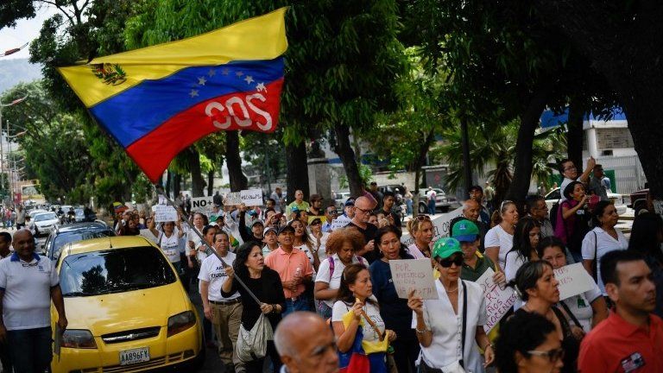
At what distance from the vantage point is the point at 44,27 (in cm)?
2972

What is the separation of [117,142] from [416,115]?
20456 millimetres

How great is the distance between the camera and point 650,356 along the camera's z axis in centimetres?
372

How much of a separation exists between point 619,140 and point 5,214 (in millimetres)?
50828

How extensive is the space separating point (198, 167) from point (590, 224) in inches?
777

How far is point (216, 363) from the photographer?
9.68 m

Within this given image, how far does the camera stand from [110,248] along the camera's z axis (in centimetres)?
1013

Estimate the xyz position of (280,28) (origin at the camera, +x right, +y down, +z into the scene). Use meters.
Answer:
(-0.55, -1.70, 8.27)

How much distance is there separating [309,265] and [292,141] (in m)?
7.90

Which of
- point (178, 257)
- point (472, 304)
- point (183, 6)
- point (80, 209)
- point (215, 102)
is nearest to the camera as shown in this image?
point (472, 304)

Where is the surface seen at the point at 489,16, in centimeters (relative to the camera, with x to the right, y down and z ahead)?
(222, -238, 1078)

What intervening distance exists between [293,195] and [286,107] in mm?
7269

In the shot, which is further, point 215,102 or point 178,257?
point 178,257

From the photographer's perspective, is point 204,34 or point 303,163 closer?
point 204,34

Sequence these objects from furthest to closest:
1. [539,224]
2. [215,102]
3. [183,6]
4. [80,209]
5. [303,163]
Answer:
[80,209] → [303,163] → [183,6] → [215,102] → [539,224]

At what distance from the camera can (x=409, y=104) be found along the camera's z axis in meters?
22.4

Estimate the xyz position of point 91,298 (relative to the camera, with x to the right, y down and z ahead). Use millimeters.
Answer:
(-2776, 1296, 8898)

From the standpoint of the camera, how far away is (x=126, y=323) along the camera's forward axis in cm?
837

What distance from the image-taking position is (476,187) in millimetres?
10750

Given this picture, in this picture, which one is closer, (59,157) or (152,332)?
(152,332)

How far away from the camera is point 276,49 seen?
27.0ft

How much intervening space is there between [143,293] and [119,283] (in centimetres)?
47

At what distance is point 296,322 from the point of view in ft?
10.9
